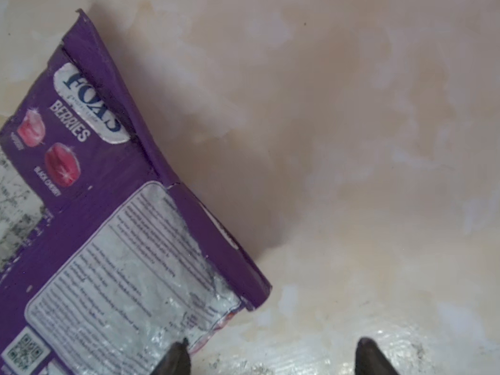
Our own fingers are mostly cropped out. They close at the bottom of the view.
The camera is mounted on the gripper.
> up or down, end-effector frame, gripper line to the purple packet at (64, 241), how far
16 millimetres up in the tool frame.
> How far does the camera sit from the purple packet at (64, 241)?
The depth is 115 millimetres.
